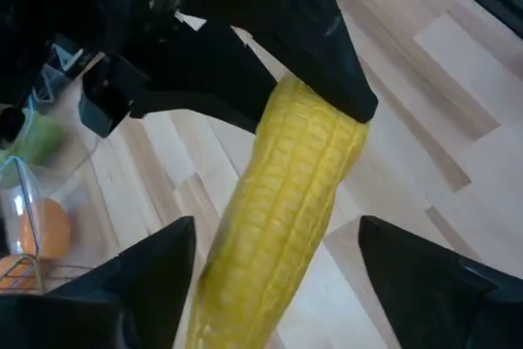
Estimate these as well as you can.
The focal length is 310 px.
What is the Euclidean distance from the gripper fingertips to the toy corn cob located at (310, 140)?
0.034 meters
